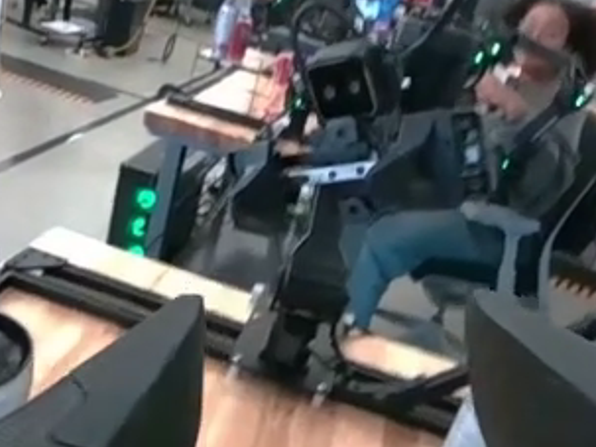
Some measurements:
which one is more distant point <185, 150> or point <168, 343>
Point <185, 150>.
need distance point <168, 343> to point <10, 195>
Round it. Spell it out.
Three hundred fourteen centimetres.
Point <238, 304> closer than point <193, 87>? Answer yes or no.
Yes.
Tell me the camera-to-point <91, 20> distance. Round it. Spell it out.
Five hundred sixty centimetres.
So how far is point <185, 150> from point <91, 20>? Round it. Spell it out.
Four hundred twenty-seven centimetres.
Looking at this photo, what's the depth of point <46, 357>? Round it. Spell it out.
Seventy centimetres.
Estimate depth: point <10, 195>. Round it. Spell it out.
Two hundred ninety-two centimetres.
